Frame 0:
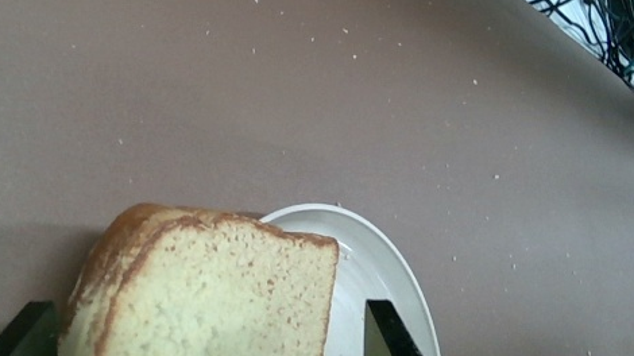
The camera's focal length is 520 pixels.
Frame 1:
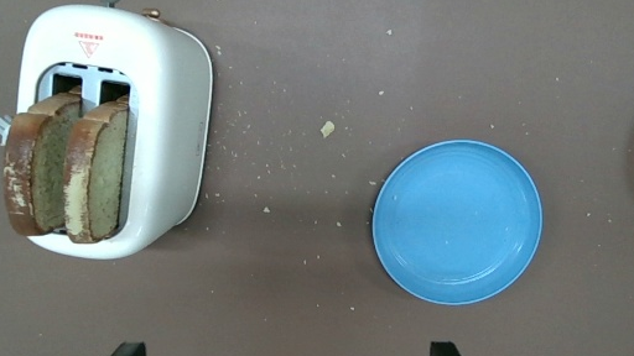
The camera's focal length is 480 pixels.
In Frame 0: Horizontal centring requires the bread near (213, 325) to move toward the right.
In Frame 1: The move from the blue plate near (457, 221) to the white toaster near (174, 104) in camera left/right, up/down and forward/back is 0.29 metres left, 0.12 metres up and 0.15 metres back.
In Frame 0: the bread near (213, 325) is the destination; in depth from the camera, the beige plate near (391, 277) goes closer
